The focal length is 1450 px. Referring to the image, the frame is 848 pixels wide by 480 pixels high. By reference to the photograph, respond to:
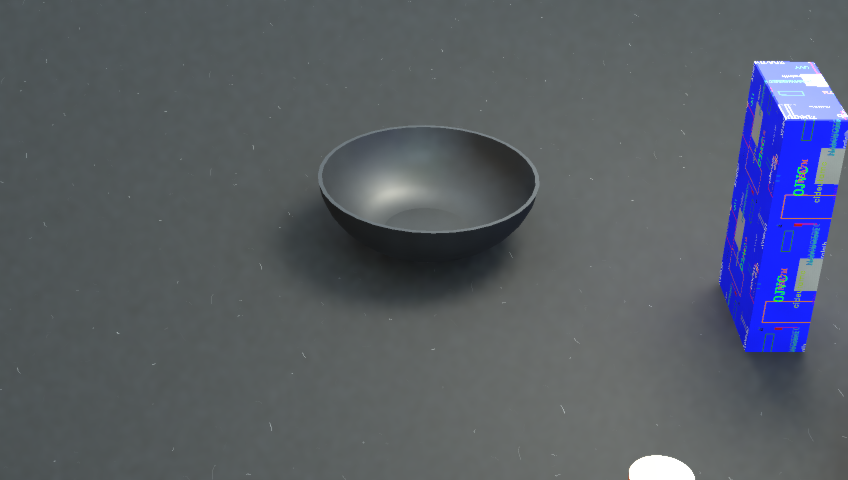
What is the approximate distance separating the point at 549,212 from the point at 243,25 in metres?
0.446

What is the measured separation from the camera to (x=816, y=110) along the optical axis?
0.902 m

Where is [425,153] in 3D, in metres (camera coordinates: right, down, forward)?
(0.001, -0.068, 1.148)

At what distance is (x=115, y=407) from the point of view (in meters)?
0.913

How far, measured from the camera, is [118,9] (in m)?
1.455

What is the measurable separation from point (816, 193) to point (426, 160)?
0.338 meters

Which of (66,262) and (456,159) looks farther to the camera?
(456,159)

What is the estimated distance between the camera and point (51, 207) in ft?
3.677

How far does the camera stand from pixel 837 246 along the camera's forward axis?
1.104 meters

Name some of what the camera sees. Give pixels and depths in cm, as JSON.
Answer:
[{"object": "bowl", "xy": [428, 191], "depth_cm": 114.0}]

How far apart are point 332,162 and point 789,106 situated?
0.356 metres

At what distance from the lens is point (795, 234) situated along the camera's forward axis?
93.4 cm

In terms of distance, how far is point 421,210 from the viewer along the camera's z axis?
1125 mm

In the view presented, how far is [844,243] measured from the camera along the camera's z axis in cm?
110.8

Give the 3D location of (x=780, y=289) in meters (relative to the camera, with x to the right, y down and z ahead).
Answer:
(0.235, 0.033, 0.956)

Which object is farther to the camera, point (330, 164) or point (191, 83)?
point (191, 83)

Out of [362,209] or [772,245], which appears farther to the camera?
[362,209]

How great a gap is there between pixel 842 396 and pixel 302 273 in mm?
384
